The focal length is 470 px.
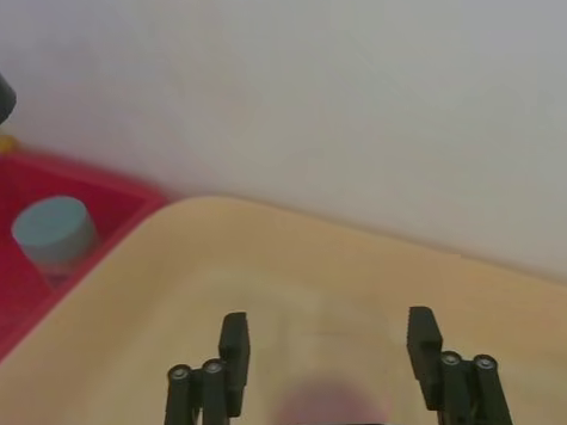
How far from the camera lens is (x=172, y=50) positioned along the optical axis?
12.39 inches

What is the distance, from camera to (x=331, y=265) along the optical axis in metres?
0.339

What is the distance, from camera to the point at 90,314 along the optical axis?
29.9 cm

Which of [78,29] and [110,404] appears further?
[78,29]

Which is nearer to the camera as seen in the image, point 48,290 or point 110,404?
point 110,404

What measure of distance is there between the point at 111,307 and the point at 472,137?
247mm

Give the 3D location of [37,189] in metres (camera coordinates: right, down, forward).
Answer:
(-0.220, -0.020, 0.433)

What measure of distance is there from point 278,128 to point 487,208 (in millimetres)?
141

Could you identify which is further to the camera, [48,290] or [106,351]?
[48,290]

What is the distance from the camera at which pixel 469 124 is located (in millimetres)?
246

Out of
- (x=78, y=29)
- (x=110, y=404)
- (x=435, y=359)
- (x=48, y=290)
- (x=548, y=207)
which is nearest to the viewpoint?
(x=435, y=359)

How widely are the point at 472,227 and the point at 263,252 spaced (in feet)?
0.507

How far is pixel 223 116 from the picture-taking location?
13.01 inches

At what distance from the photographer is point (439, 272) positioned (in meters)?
0.300

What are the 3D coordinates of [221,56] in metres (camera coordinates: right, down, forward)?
(-0.038, -0.096, 0.299)

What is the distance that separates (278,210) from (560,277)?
0.616ft

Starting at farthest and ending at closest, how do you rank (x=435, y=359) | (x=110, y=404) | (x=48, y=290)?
1. (x=48, y=290)
2. (x=110, y=404)
3. (x=435, y=359)

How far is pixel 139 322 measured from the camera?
13.33 inches

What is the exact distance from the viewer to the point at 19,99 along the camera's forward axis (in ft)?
1.393

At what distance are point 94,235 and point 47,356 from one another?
3.75 inches

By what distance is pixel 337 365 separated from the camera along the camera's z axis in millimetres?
319

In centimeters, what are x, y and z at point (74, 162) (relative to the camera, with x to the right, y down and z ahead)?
(-18.2, -4.3, 42.3)

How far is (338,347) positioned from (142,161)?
0.728 feet
